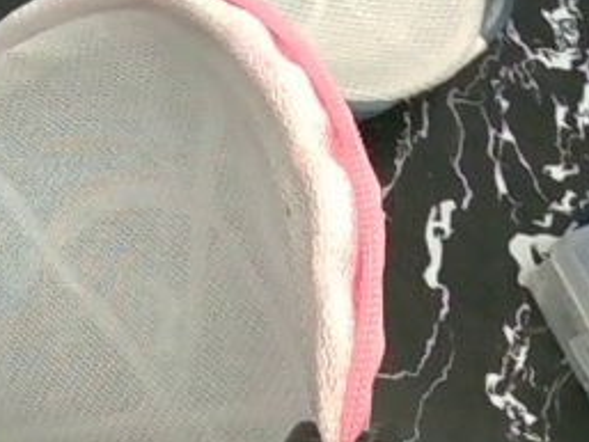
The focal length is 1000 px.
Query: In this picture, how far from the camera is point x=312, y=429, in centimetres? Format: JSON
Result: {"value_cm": 13.6}
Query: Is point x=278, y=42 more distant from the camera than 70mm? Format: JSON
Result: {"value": true}
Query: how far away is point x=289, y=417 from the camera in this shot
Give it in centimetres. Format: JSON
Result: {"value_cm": 15.6}
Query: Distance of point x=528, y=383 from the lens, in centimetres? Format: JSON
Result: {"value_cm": 46.7}
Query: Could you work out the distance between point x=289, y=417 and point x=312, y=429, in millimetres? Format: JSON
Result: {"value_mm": 20}
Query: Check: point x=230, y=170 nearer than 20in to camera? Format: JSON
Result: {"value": true}
